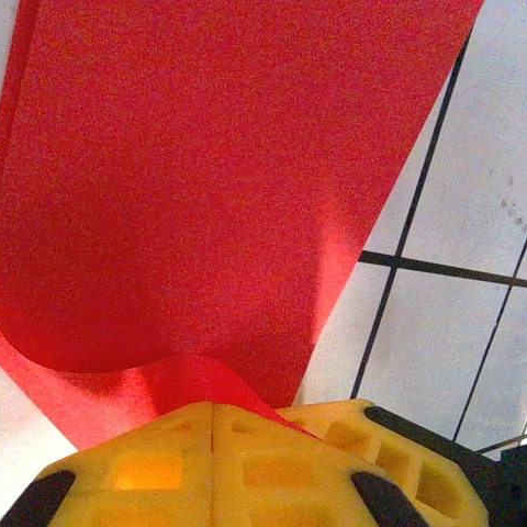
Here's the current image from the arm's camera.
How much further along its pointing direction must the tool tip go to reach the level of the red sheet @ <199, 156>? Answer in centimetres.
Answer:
about 2.8 cm
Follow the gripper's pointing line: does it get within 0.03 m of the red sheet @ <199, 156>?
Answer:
no
